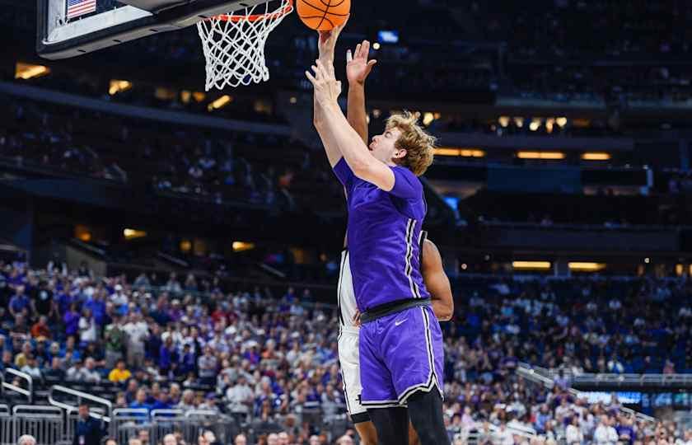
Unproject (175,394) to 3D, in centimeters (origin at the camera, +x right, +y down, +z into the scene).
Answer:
(-260, 263, 1639)

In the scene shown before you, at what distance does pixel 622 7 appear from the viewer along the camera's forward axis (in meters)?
50.8

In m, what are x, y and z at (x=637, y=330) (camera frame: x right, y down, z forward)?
(9.06, 3.35, 33.34)

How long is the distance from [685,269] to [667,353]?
12.0 metres

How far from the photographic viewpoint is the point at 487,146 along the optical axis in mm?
45875

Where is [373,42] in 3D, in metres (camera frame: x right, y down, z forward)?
(1.08, -7.05, 41.97)

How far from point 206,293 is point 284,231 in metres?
11.8

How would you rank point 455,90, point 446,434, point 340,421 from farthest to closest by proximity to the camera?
point 455,90 → point 340,421 → point 446,434

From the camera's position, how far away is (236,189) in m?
36.7

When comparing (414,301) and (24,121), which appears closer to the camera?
(414,301)

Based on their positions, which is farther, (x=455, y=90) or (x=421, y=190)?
(x=455, y=90)

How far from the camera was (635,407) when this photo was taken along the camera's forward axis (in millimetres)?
29000

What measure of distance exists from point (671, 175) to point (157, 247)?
21.8m

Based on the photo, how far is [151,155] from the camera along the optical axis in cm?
3622

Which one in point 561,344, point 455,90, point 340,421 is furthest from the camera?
point 455,90

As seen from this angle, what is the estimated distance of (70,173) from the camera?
32.8m

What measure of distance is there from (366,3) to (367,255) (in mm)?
44076

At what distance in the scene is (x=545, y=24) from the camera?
164 feet

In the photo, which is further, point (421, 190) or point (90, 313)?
point (90, 313)

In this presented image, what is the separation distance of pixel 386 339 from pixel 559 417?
52.8 feet

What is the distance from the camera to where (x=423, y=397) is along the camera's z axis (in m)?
4.46

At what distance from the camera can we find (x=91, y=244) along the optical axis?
33531 mm

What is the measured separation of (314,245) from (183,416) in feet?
76.9
